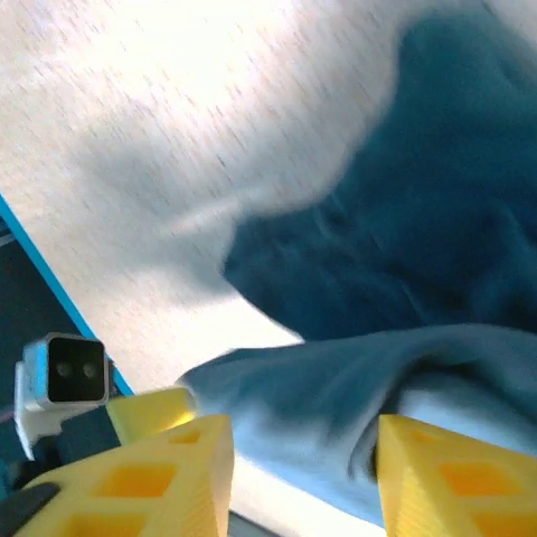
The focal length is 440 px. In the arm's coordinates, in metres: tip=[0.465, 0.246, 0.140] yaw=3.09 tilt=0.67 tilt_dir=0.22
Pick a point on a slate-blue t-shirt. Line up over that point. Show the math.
Slate-blue t-shirt: pixel (476, 224)
Where the gripper would land: (490, 215)
Error right in the picture ≈ -0.005 m
Error up in the picture ≈ -0.006 m
Picture right, in the arm's axes = (cos(yaw), sin(yaw)) = (cos(3.09), sin(3.09)) = (-0.999, 0.052)
Picture up, in the arm's axes = (-sin(yaw), cos(yaw)) = (-0.052, -0.999)
Move = error right · picture right + error up · picture up = -0.005 · (-0.999, 0.052) + (-0.006) · (-0.052, -0.999) = (0.005, 0.006) m
Goal = tip + move = (0.465, 0.246) + (0.005, 0.006) = (0.470, 0.252) m
Length of the move = √(0.005² + 0.006²) = 0.008 m
Lined up before the move (within 0.02 m)? 0.008 < 0.02, so yes
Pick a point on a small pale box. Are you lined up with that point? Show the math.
Small pale box: pixel (65, 375)
Where the gripper would land: (490, 215)
Error right in the picture ≈ -0.189 m
Error up in the picture ≈ -0.120 m
Picture right, in the arm's axes = (cos(yaw), sin(yaw)) = (cos(3.09), sin(3.09)) = (-0.999, 0.052)
Picture up, in the arm's axes = (-sin(yaw), cos(yaw)) = (-0.052, -0.999)
Move = error right · picture right + error up · picture up = -0.189 · (-0.999, 0.052) + (-0.120) · (-0.052, -0.999) = (0.195, 0.110) m
Goal = tip + move = (0.465, 0.246) + (0.195, 0.110) = (0.660, 0.356) m
Length of the move = √(0.195² + 0.110²) = 0.224 m
Lined up (within 0.02 m)? 0.224 ≥ 0.02, so no
